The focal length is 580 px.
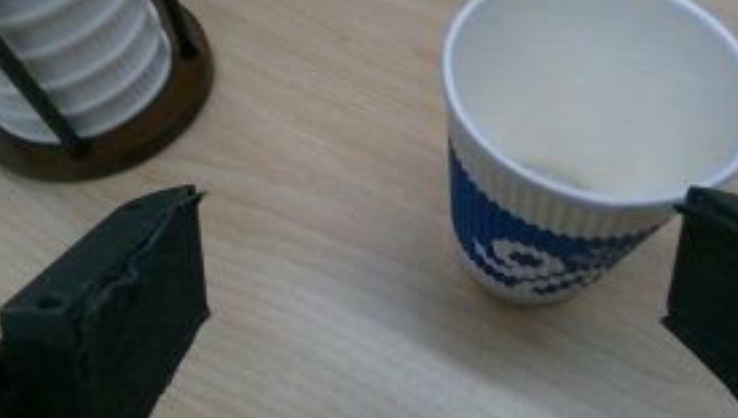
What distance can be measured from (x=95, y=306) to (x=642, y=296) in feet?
0.629

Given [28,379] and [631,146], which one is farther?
[631,146]

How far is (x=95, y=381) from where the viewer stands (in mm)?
65

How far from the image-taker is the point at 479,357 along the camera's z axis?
0.199 metres

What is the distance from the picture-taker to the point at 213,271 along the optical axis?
21.8 centimetres

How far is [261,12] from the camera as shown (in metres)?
0.286

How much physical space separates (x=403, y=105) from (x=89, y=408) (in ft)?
0.671

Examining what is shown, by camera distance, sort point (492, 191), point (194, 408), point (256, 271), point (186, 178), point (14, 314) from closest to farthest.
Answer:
point (14, 314), point (492, 191), point (194, 408), point (256, 271), point (186, 178)

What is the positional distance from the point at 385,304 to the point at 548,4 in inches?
4.46

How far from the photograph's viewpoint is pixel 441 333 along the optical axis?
203mm

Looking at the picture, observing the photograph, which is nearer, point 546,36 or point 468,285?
point 546,36

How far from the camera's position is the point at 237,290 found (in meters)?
0.214

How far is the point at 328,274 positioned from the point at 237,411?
0.180ft

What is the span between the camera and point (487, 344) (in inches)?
7.89

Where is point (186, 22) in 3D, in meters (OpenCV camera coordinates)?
(-0.084, -0.086, 0.266)

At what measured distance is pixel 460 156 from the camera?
149 mm

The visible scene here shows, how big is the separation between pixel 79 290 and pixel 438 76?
0.216 metres

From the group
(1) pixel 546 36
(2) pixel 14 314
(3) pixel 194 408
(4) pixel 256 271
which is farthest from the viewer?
(4) pixel 256 271

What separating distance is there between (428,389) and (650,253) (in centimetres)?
9.8

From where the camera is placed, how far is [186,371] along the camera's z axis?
20.1 centimetres

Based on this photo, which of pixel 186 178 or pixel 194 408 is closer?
pixel 194 408

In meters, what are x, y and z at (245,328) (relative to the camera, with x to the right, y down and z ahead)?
(-0.043, 0.041, 0.207)

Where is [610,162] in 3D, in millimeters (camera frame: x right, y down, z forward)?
(83, -16, 197)
